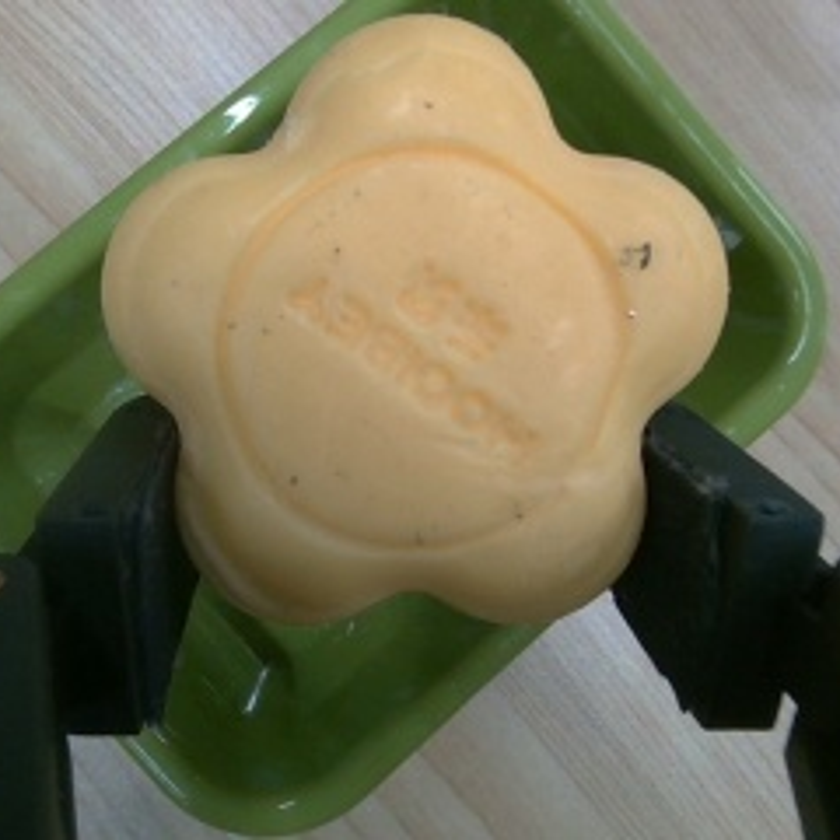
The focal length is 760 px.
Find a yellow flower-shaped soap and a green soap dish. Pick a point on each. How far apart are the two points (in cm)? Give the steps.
Yellow flower-shaped soap: at (418, 288), depth ≈ 6.7 cm
Green soap dish: at (295, 684), depth ≈ 13.3 cm
Difference across the image ≈ 6.0 cm
Depth difference = 13.3 − 6.7 = 6.6 cm
Straight-line distance = √(difference across the image² + depth difference²) = √(6.0² + 6.6²) = 8.9 cm
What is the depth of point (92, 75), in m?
0.142
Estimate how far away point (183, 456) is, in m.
0.077
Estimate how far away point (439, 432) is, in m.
0.068
